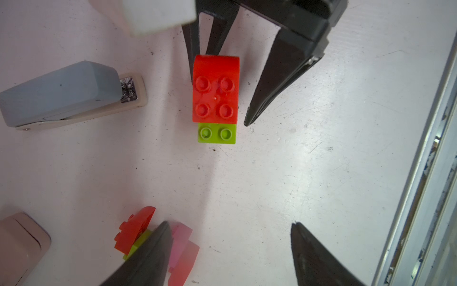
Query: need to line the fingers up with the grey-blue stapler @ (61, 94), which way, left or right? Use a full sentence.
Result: The lateral correction needed for the grey-blue stapler @ (61, 94) is to the left.
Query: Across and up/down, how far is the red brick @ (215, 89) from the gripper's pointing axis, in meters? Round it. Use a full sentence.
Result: The sideways and vertical offset from the gripper's axis to the red brick @ (215, 89) is 0.01 m to the left and 0.07 m up.
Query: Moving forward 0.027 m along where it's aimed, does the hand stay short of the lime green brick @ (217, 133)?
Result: Yes
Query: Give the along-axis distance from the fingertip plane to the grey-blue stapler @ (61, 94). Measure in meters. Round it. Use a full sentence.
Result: The approach depth from the fingertips to the grey-blue stapler @ (61, 94) is about 0.09 m.
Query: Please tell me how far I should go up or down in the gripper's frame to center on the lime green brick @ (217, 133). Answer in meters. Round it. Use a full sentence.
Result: The TCP, moving up or down in the end effector's frame to center on the lime green brick @ (217, 133), needs to go 0.03 m up.
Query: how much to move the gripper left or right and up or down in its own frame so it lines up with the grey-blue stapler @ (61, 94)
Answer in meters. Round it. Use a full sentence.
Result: Aligning the claw with the grey-blue stapler @ (61, 94) in the gripper's frame takes 0.16 m to the left and 0.06 m up.
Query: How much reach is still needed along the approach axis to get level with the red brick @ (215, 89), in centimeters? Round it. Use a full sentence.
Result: Along the gripper's pointing direction, the red brick @ (215, 89) lies ahead of the fingertips by 6 cm.
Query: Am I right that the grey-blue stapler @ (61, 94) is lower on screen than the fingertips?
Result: No.
